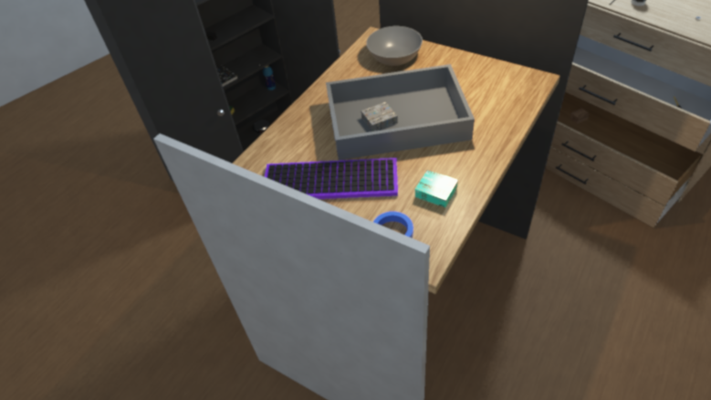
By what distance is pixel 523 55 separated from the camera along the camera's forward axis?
5.956 ft

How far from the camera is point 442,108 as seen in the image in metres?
1.634

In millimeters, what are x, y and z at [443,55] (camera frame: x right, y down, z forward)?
(289, -478, 1817)

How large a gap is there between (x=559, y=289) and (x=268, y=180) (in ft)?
5.081

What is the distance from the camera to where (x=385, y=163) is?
58.21 inches

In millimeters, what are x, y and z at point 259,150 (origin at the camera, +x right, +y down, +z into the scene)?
(-275, -143, 1579)

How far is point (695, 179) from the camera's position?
2489 mm

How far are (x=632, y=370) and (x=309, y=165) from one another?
1440 mm

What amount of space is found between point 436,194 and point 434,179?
0.054 m

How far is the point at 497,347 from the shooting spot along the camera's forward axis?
82.77 inches

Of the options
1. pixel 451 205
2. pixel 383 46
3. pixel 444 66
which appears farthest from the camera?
pixel 383 46

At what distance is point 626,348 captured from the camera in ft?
6.753

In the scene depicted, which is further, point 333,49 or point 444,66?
point 333,49

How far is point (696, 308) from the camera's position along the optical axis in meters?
2.144

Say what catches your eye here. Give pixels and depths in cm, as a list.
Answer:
- bowl (394,45): 185.5 cm
- keyboard (338,177): 145.7 cm
- box (435,188): 138.6 cm

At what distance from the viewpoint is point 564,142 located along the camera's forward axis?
2512 millimetres

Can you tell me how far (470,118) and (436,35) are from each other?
1.917ft

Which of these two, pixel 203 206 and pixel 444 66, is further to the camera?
pixel 444 66
